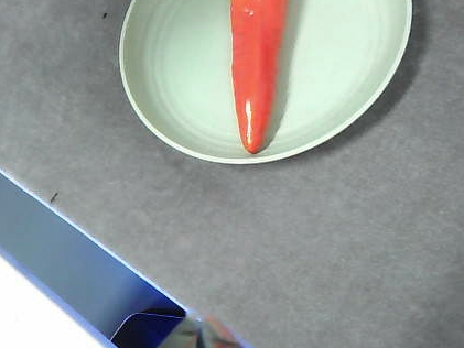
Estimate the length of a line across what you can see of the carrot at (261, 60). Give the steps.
Actual size ≈ 3.2 cm
Endpoints: (231, 60), (279, 61)
Size in pixels = √((279 - 231)² + (61 - 60)²) = 48 px
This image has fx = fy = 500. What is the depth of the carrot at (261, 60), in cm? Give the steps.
Distance from the camera = focal length · actual size / size in pixels = 500 · 3.2 / 48 = 33.3 cm
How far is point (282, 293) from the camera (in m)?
0.31
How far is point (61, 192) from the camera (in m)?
0.38
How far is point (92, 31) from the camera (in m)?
0.41
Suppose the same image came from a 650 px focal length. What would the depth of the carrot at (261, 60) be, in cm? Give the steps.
Distance from the camera = focal length · actual size / size in pixels = 650 · 3.2 / 48 = 43.3 cm
